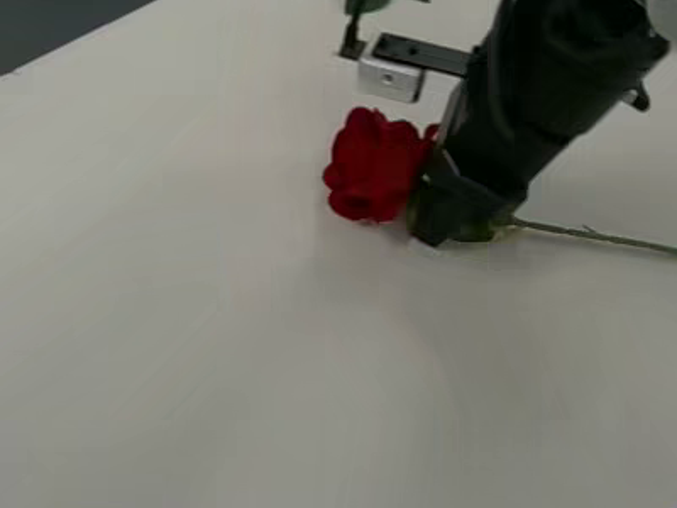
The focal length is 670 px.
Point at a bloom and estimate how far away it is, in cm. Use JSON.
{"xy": [376, 163], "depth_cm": 44.3}
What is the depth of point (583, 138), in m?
0.591
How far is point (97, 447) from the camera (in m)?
0.349
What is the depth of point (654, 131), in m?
0.614
